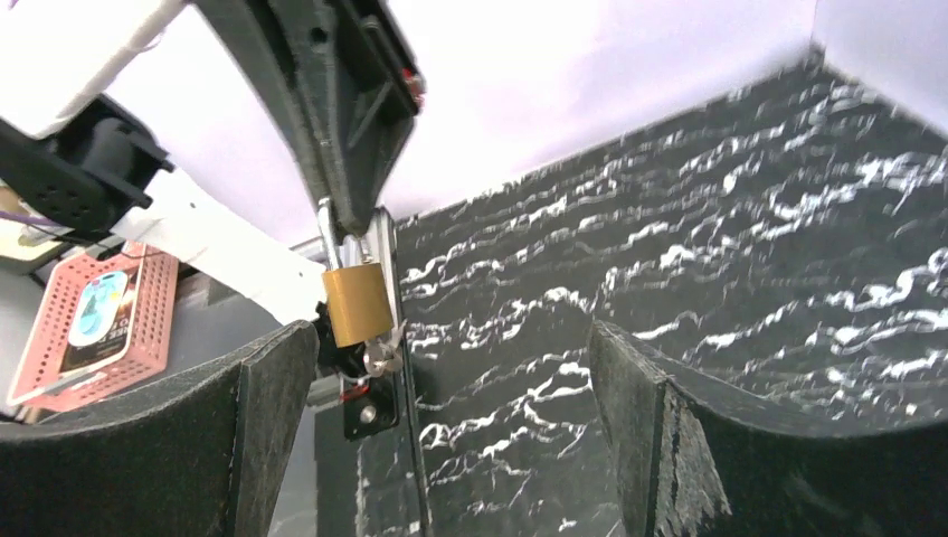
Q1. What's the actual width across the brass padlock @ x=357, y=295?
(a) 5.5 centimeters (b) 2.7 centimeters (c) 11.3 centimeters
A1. b

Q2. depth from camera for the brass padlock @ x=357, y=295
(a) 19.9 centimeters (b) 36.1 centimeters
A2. a

